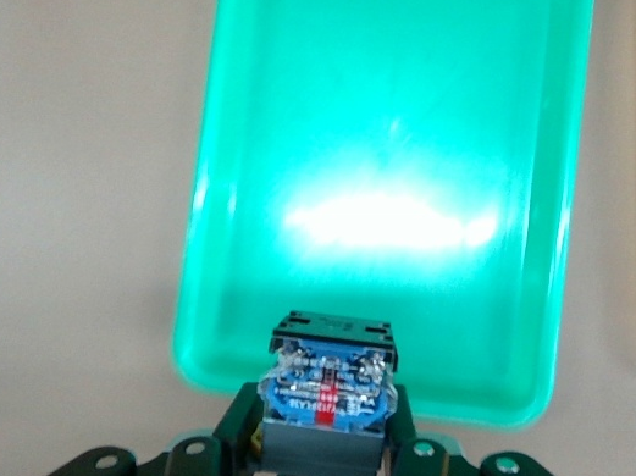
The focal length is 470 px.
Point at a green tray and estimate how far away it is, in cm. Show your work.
Location: (387, 145)
Endpoints: (199, 149), (571, 189)
Apparent span = √((571 - 199)² + (189 - 149)²) = 374 px
Actual span ≈ 25.2 cm
Distance = focal length · actual span / apparent span = 470 · 25.2 / 374 = 31.7 cm
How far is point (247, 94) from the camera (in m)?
0.34
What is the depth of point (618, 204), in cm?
33.2
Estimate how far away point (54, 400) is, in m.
0.34
